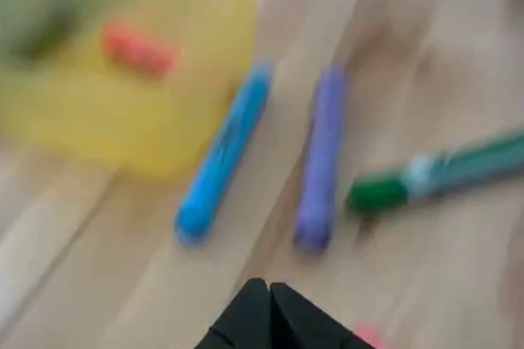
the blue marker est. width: 0.017 m
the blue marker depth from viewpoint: 0.219 m
